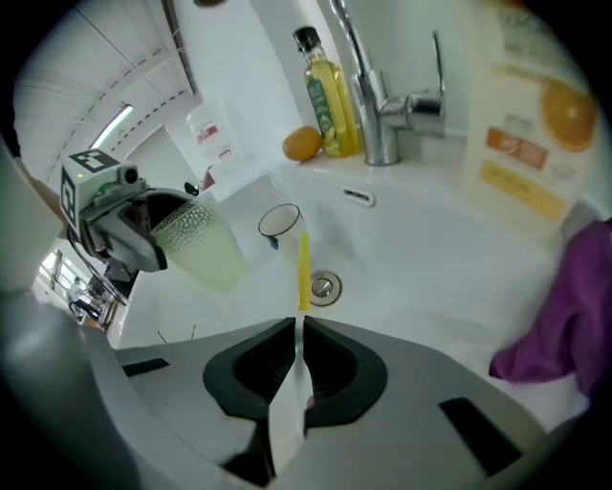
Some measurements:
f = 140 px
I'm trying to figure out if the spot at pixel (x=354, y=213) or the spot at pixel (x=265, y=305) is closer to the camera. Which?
spot at pixel (x=354, y=213)
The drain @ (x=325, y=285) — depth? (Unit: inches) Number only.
9.0
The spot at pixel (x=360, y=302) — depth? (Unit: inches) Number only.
7.6
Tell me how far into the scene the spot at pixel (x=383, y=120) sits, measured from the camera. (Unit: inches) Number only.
4.5
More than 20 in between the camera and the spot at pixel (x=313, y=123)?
No
